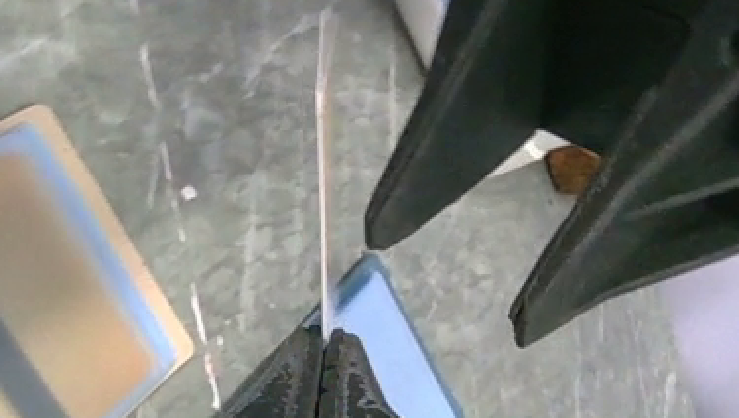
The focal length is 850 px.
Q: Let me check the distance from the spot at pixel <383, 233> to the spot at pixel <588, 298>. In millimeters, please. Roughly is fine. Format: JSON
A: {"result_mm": 56}
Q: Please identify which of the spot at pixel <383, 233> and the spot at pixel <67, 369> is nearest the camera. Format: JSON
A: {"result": "spot at pixel <383, 233>"}
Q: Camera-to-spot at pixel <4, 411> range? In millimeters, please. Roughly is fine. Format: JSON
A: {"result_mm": 254}
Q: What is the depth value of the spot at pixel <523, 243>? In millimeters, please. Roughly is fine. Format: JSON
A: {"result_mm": 589}
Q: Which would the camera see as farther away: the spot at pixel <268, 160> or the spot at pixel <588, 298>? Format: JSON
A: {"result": "spot at pixel <268, 160>"}
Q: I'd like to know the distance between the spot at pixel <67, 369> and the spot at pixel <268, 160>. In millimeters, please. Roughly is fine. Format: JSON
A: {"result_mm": 147}
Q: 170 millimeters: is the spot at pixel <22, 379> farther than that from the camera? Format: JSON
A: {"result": true}
